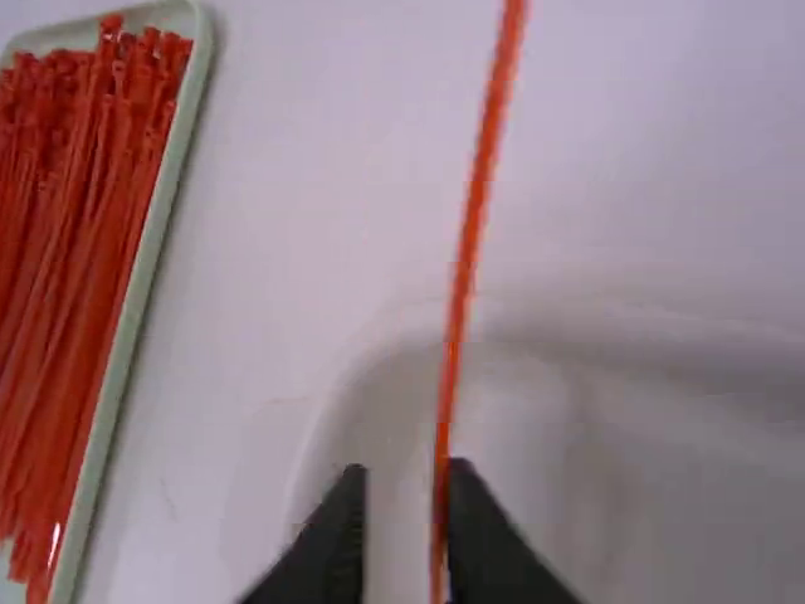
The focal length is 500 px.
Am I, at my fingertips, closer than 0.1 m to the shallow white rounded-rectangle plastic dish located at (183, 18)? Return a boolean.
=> false
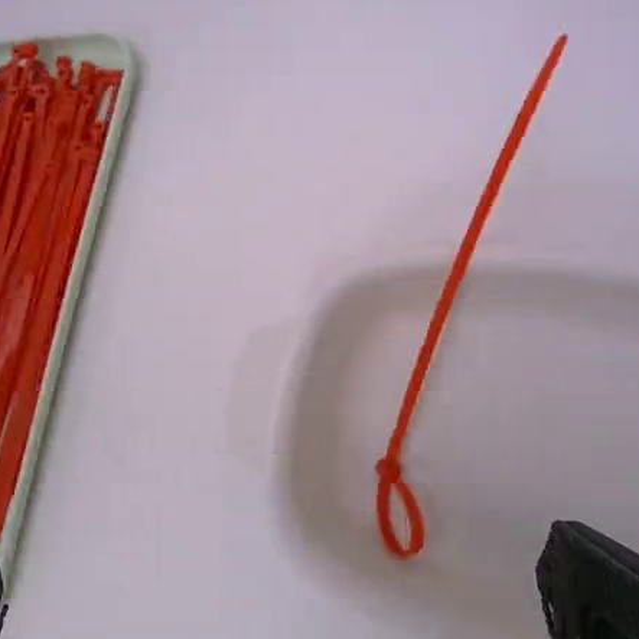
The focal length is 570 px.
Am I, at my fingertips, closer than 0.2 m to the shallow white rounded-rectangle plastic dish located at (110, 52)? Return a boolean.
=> false
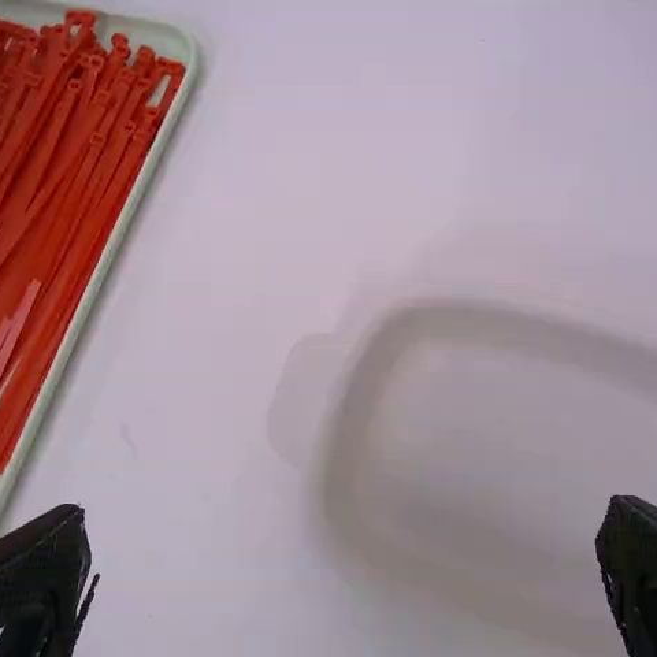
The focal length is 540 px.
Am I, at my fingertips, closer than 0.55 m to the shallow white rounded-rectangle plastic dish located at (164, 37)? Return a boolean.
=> true
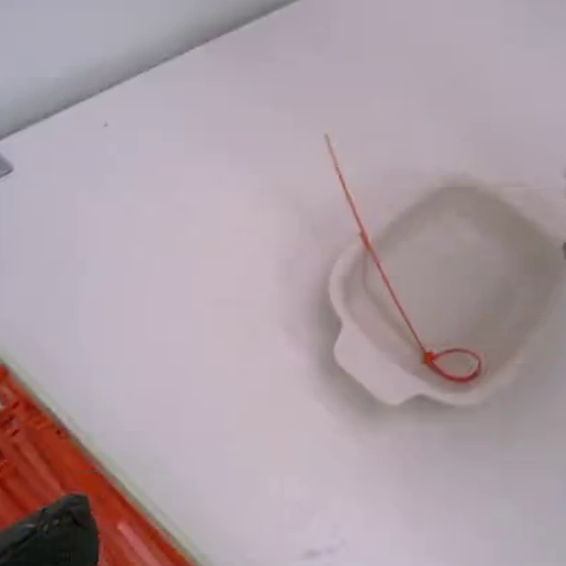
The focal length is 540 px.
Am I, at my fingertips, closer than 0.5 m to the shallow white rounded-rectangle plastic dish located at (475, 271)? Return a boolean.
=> true
